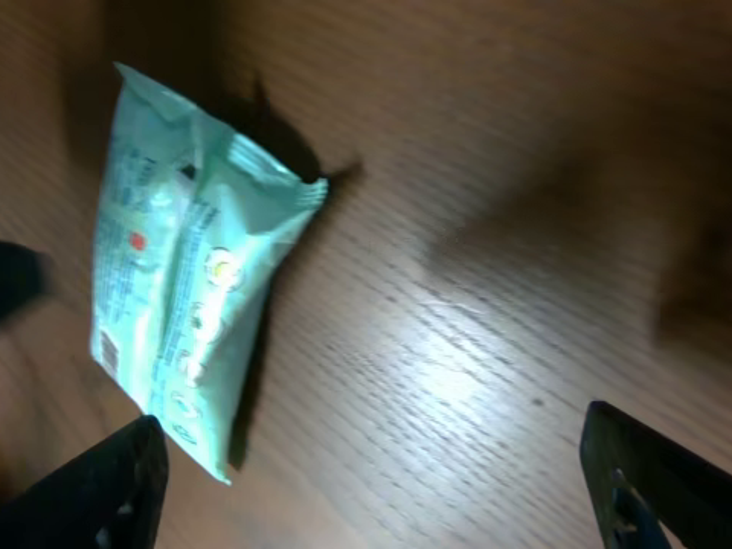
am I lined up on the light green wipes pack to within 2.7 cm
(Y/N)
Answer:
N
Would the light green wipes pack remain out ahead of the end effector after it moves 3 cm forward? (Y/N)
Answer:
Y
